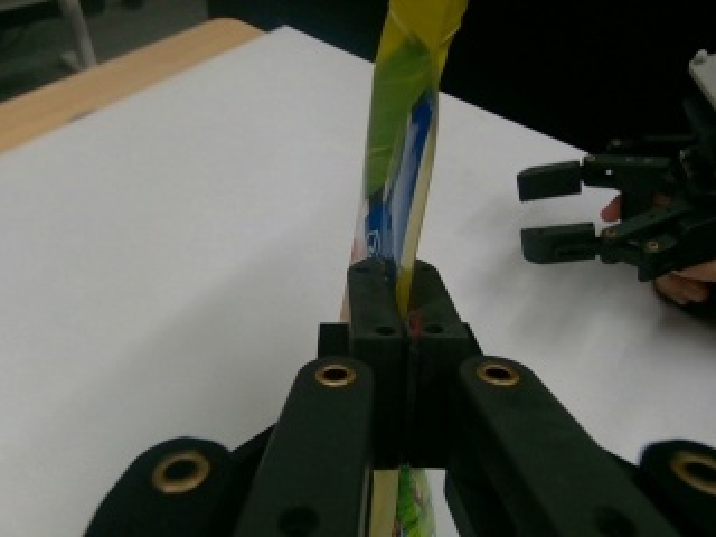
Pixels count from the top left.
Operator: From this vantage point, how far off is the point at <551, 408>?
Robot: 69 millimetres
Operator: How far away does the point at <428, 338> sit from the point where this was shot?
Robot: 84 millimetres
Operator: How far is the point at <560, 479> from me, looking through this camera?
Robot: 56 millimetres
